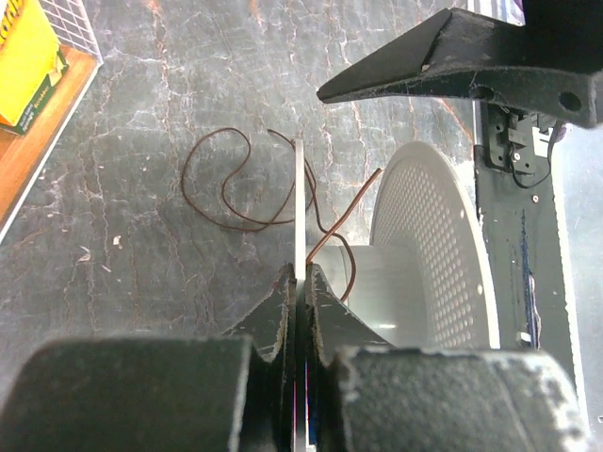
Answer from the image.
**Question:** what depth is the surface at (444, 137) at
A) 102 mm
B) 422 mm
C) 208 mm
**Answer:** B

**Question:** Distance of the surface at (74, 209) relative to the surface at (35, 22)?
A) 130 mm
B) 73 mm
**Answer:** A

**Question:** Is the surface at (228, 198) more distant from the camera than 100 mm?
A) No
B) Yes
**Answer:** B

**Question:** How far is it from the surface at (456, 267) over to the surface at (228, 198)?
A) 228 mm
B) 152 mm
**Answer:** A

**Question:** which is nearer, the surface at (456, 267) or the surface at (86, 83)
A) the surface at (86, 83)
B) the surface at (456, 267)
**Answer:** B

